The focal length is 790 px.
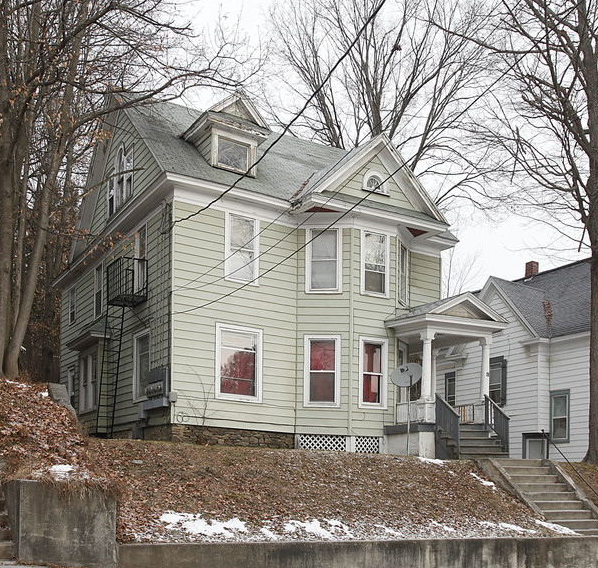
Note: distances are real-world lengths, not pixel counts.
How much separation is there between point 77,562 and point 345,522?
4.72 meters

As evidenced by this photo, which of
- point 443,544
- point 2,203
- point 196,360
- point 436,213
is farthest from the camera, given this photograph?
point 436,213

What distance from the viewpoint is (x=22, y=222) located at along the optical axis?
52.0 ft

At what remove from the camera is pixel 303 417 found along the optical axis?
754 inches

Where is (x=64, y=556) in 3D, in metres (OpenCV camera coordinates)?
(-2.61, 3.04, 8.97)

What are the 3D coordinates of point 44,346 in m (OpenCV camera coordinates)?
(-10.15, 2.49, 31.79)

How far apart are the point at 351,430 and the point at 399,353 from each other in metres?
2.67

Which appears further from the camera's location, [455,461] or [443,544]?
[455,461]

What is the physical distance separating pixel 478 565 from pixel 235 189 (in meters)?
10.1

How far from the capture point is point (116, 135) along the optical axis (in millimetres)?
22049

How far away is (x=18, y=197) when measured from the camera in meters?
16.4

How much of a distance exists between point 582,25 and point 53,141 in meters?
12.6

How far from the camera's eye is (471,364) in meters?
26.5

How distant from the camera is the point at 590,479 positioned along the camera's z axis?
17.8 m

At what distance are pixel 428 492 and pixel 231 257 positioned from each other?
23.6 feet

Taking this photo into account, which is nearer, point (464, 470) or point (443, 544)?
point (443, 544)

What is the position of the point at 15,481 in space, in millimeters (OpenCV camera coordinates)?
(-3197, 2225, 9044)

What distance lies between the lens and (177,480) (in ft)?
40.3

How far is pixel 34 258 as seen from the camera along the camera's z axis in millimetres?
15857

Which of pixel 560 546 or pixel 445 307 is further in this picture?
pixel 445 307

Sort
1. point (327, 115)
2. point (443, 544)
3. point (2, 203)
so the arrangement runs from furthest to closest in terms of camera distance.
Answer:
1. point (327, 115)
2. point (2, 203)
3. point (443, 544)

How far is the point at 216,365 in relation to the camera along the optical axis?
18.0 m

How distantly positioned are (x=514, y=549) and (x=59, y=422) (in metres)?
7.28
